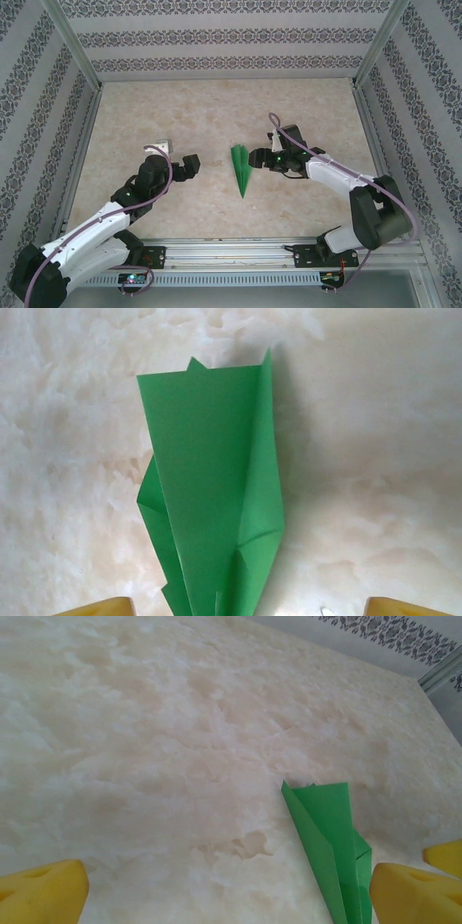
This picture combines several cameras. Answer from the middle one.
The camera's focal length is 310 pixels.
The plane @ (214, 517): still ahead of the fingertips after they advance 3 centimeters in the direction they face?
yep

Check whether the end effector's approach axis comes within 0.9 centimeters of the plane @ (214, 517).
nope

